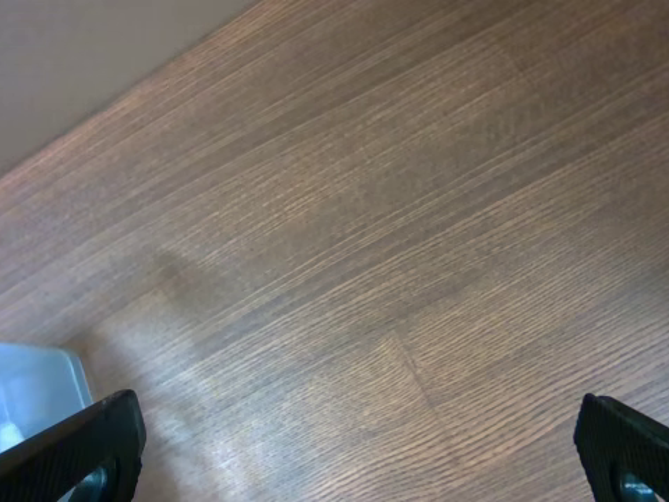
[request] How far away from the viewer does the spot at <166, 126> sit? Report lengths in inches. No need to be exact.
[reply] 15 in.
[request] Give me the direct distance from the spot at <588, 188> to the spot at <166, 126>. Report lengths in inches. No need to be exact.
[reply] 13 in
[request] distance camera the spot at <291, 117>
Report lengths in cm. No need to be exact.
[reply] Depth: 36 cm.
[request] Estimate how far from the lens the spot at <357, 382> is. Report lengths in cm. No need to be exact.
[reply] 30 cm or so.
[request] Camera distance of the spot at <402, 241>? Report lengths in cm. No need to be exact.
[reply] It's about 32 cm away.
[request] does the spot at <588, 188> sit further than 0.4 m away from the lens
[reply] No
